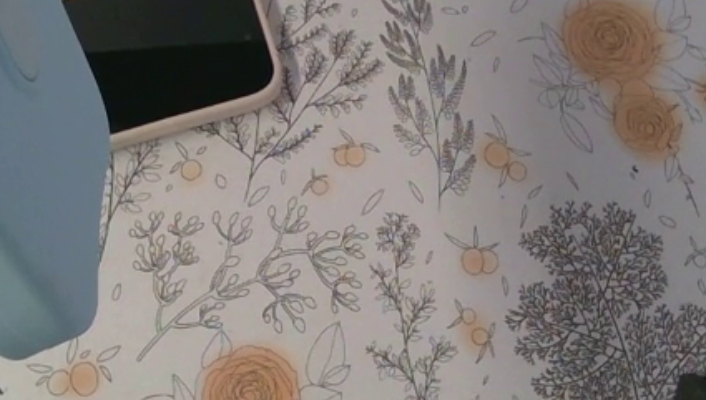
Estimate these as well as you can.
From the viewpoint of this photo, the spot at (x=68, y=321) is 92 mm away.
From the viewpoint of this photo, the spot at (x=231, y=296) is 288 mm away.
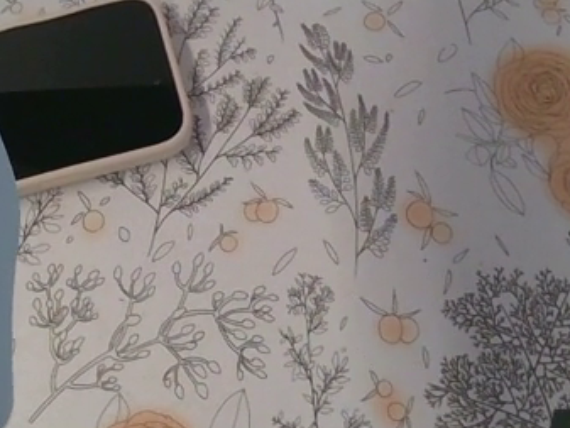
From the viewpoint of this photo, the spot at (x=381, y=110) is 309 mm away.
From the viewpoint of this photo, the spot at (x=213, y=188) is 294 mm away.
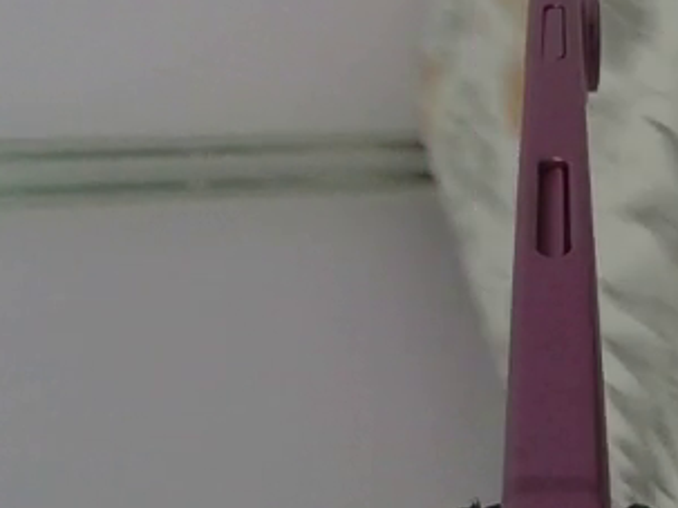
From the viewpoint of this photo, the spot at (x=50, y=202) is 597 mm away.
From the viewpoint of this photo, the spot at (x=258, y=202) is 611 mm away.
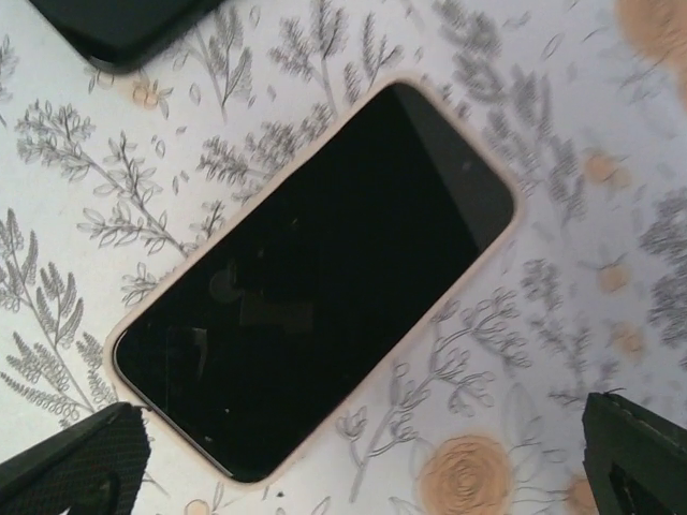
From the viewpoint of this photo, the spot at (x=384, y=293) is 167 mm away.
From the viewpoint of this photo, the spot at (x=612, y=340) is 191 mm away.
